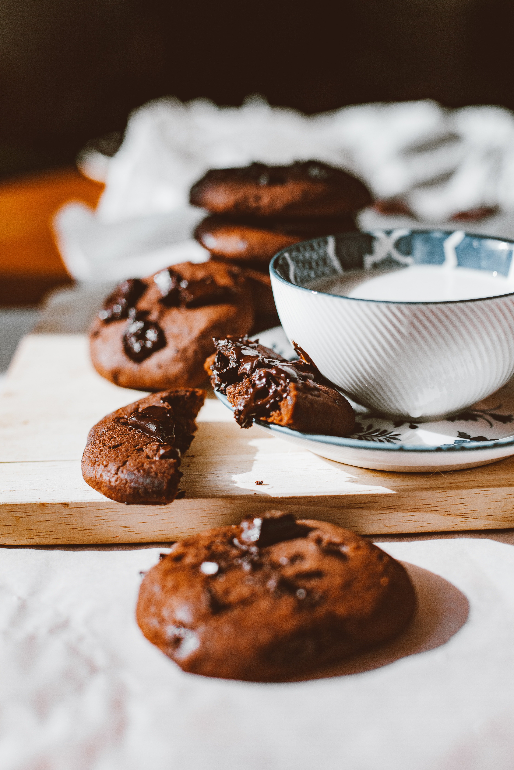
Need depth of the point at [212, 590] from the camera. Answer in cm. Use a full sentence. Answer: The point at [212, 590] lies at roughly 25.1 cm from the camera.
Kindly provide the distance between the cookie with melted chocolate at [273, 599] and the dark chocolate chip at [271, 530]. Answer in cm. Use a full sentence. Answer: The cookie with melted chocolate at [273, 599] and the dark chocolate chip at [271, 530] are 2.8 cm apart.
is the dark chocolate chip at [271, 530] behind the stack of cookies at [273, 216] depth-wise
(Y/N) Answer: N.
